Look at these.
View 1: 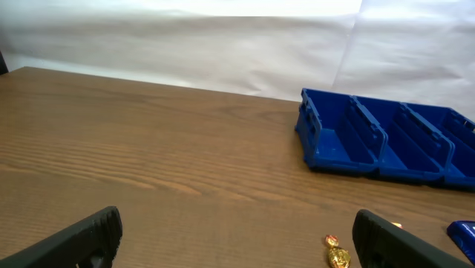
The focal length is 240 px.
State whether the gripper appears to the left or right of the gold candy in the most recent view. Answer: left
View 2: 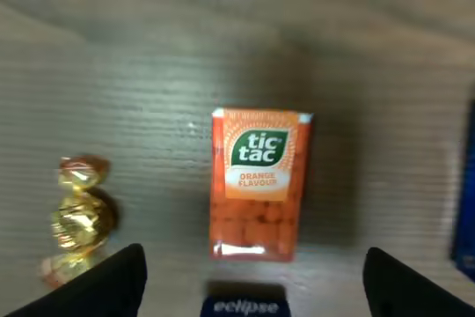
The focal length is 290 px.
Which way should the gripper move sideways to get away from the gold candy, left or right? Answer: right
